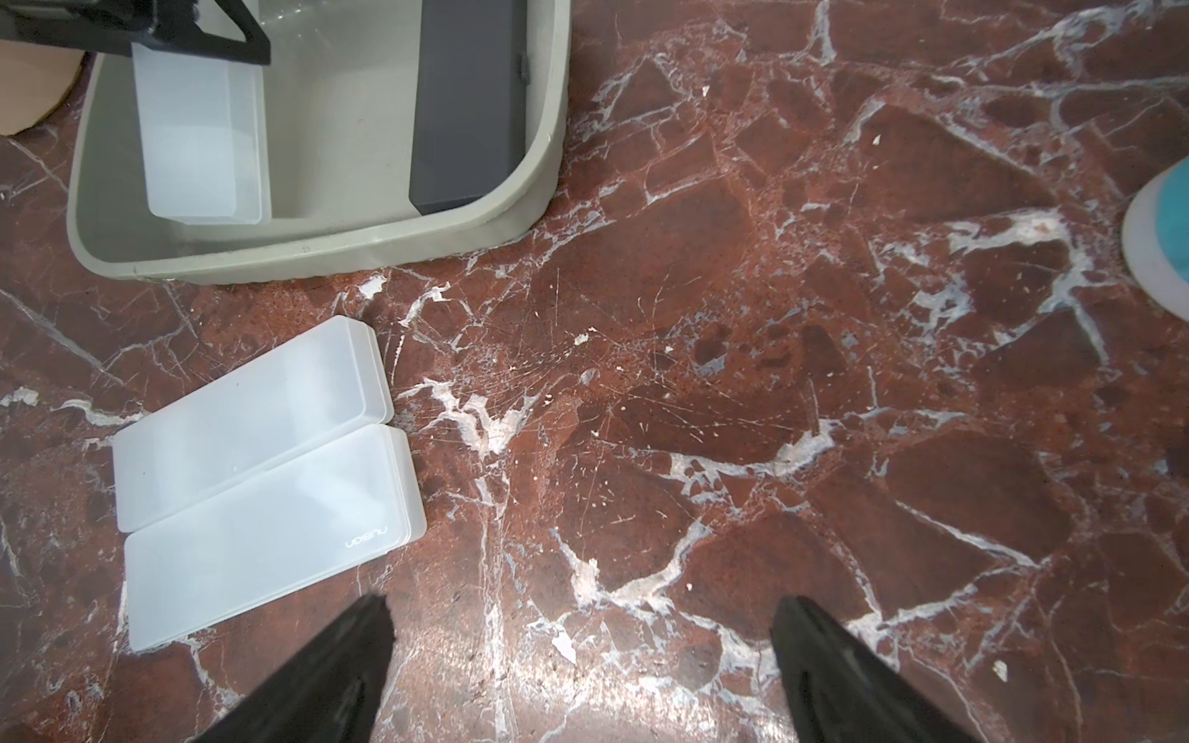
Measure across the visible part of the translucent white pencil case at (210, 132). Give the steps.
Real size ≈ 7.8 cm
Endpoints: (140, 137), (265, 129)
Size in the image = √((265 − 140)² + (137 − 129)²) = 125 px
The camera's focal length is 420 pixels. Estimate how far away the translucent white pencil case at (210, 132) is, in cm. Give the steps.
Distance = focal length × real size / size in the image = 420 × 7.8 / 125 = 26.2 cm
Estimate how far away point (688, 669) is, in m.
0.21
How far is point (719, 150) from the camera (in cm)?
25.5
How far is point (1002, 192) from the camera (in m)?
0.22
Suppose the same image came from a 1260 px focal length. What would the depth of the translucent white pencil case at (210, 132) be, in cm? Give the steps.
Distance = focal length × real size / size in the image = 1260 × 7.8 / 125 = 78.6 cm
